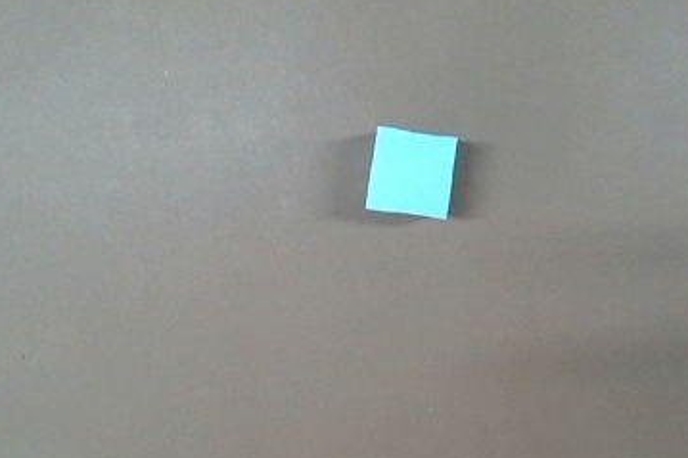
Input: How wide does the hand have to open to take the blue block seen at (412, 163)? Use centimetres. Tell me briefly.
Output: Measured across, the blue block seen at (412, 163) comes to 5.7 centimetres.
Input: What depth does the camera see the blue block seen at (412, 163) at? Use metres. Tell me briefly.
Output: The camera is separated from the blue block seen at (412, 163) by 0.534 metres.
